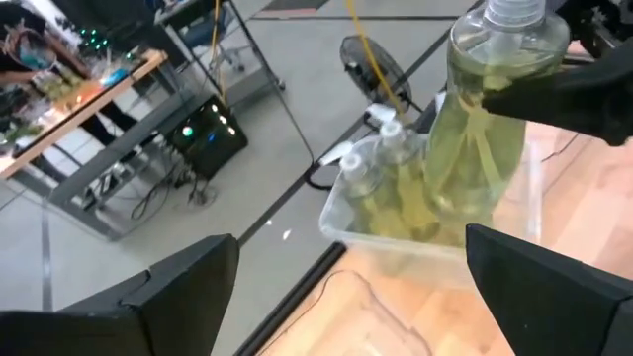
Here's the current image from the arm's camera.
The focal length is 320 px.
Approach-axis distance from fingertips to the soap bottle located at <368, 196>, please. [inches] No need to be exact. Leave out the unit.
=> 10
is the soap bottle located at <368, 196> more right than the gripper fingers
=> Yes.
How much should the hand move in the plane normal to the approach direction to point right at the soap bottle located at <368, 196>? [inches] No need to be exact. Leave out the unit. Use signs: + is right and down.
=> (2, 4)
